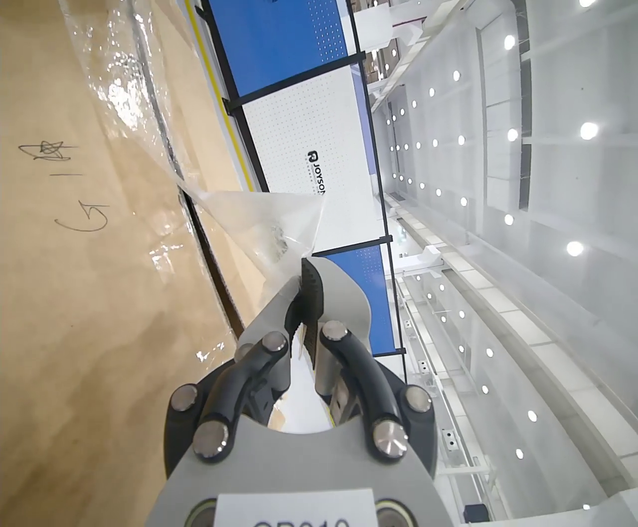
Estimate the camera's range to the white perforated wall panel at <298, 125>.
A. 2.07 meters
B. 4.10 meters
A. 2.07 meters
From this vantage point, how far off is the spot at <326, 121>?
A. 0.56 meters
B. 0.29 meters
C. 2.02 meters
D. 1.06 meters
C. 2.02 meters
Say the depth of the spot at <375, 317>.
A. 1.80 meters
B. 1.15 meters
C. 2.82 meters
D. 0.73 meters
C. 2.82 meters
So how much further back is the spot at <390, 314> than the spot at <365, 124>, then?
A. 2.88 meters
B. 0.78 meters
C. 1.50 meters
B. 0.78 meters
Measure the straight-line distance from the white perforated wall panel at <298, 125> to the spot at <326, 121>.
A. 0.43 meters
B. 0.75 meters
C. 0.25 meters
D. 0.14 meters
C. 0.25 meters
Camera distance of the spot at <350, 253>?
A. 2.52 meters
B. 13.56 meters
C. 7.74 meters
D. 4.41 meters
A. 2.52 meters
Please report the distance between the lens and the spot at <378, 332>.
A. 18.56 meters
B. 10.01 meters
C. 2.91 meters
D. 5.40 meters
C. 2.91 meters
